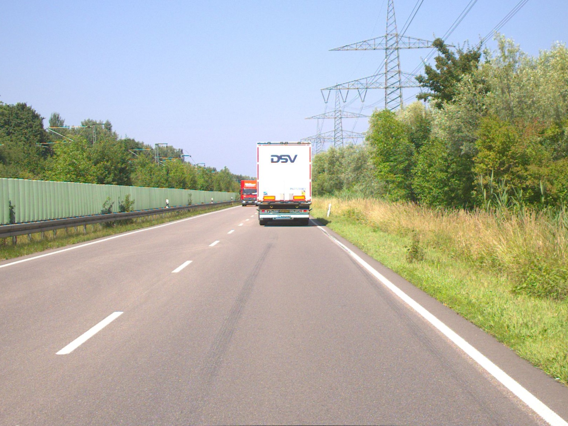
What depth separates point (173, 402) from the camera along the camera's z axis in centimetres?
879

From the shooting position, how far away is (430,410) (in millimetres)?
8484

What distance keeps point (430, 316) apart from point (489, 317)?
0.98 metres

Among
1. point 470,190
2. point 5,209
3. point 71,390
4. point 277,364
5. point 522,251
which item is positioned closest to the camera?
point 71,390

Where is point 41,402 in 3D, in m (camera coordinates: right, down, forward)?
(-1.77, 1.37, 8.89)

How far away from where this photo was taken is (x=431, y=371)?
10.4 meters

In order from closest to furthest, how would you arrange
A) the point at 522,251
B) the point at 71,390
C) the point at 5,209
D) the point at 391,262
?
1. the point at 71,390
2. the point at 522,251
3. the point at 391,262
4. the point at 5,209

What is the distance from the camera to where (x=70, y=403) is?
343 inches

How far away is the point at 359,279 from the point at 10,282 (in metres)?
6.00

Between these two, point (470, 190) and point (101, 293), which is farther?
point (470, 190)

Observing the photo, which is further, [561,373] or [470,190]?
[470,190]

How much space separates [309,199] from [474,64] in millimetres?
13098

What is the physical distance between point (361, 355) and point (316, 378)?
1.54 metres

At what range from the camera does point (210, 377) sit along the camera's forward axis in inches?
396

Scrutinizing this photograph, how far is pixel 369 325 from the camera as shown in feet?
45.5

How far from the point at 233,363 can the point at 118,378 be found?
130cm

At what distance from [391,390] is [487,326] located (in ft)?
14.6

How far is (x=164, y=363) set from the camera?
10.8m

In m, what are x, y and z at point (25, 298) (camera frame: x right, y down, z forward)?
(-3.71, 1.23, 17.54)

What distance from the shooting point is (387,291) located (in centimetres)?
1867

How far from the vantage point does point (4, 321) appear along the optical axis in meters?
14.5

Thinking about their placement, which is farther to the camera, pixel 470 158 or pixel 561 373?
pixel 470 158

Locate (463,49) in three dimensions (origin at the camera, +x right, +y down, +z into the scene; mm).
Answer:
(7113, -6432, 47976)
